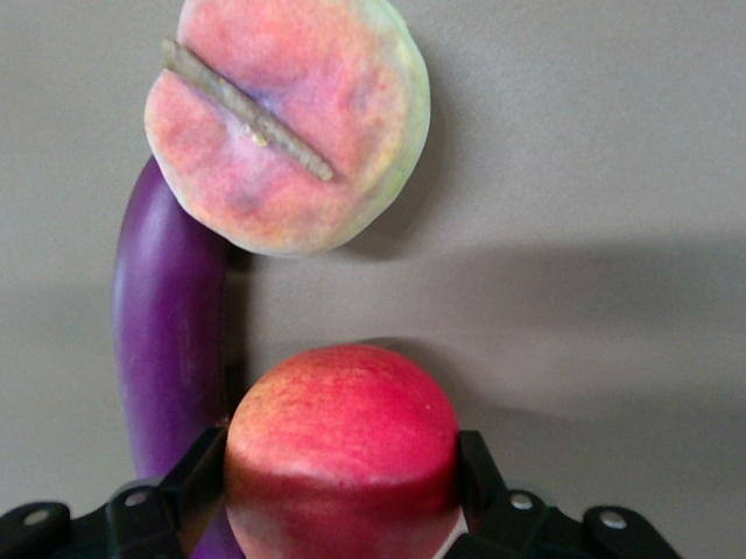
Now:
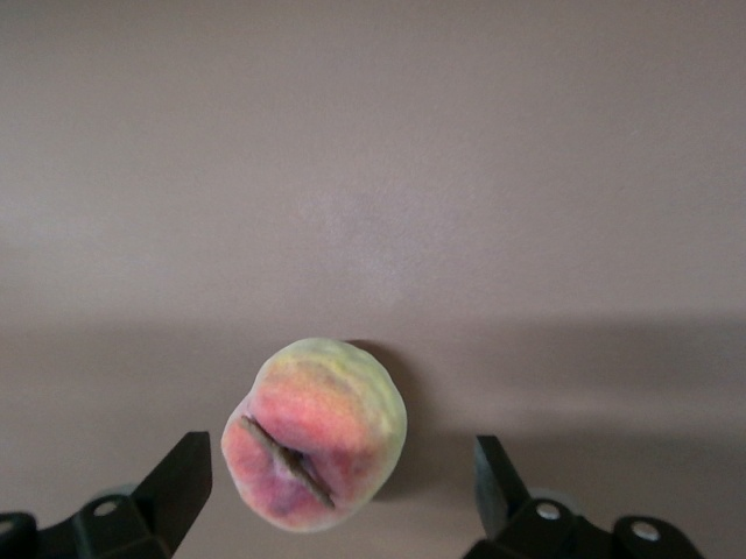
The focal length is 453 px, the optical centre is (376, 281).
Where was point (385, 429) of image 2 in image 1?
[404, 59]
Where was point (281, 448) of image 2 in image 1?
[235, 88]
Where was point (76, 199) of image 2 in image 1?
out of view
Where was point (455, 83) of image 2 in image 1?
out of view
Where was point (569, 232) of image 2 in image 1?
out of view
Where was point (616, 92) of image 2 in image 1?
out of view
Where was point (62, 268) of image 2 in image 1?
out of view
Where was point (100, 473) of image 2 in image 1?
[23, 296]
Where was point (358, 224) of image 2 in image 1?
out of view
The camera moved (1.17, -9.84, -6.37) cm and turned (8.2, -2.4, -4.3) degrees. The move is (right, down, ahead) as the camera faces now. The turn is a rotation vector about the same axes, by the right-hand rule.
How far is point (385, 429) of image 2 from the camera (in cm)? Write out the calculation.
Same point in image 1: (404, 59)
Lens distortion: small
Corrected for the turn = (404, 59) rotated by (-8.2, 2.4, 4.3) degrees = (434, 137)
Disparity in y = 137 - 429 = -292 px
Pixels from centre = 137 - 281 = -144 px
Depth = (focal length * move down - pixels from centre * move ahead) / disparity = (453 * (-9.84) - (-144) * (-6.37)) / (-292) = (-4457.52 - 917.28) / (-292) = -5374.8 / (-292) = 18.4 cm
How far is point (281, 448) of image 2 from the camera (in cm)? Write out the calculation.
Same point in image 1: (235, 88)
Lens distortion: small
Corrected for the turn = (235, 88) rotated by (-8.2, 2.4, 4.3) degrees = (273, 154)
Disparity in y = 154 - 448 = -294 px
Pixels from centre = 154 - 281 = -127 px
Depth = (focal length * move down - pixels from centre * move ahead) / disparity = (453 * (-9.84) - (-127) * (-6.37)) / (-294) = (-4457.52 - 808.99) / (-294) = -5266.51 / (-294) = 17.9 cm
